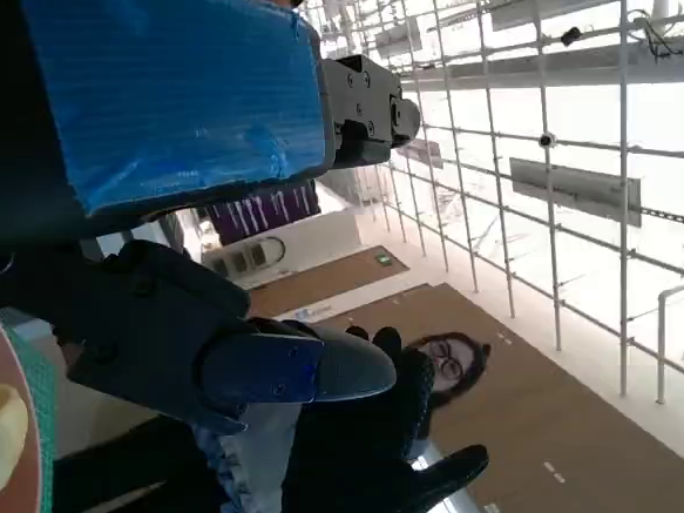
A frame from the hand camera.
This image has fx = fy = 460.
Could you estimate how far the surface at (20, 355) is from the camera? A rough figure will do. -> About 0.5 m.
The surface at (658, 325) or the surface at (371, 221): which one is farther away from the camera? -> The surface at (371, 221), I'd say.
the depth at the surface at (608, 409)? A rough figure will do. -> Maybe 2.5 m.
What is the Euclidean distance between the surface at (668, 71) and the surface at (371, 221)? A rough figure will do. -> ~3.6 m
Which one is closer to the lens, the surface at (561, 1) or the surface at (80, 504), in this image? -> The closer one is the surface at (80, 504).
